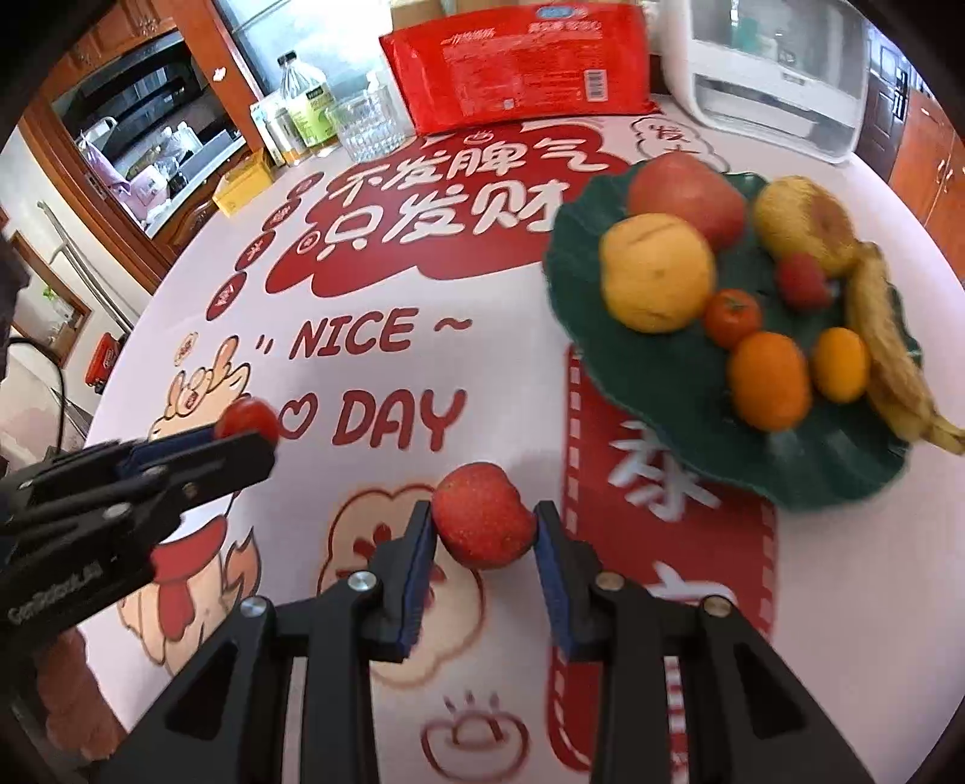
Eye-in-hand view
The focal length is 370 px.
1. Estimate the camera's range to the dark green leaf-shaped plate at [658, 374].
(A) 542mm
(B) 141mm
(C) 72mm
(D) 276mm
B
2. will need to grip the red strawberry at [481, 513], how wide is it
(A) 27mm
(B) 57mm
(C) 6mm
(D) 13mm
A
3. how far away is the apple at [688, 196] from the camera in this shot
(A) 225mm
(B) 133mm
B
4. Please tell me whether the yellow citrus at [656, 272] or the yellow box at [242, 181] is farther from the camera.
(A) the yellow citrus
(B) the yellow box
B
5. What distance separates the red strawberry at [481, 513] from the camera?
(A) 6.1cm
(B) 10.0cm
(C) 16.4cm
B
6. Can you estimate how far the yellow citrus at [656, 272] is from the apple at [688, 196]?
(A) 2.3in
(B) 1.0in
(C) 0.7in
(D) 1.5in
A
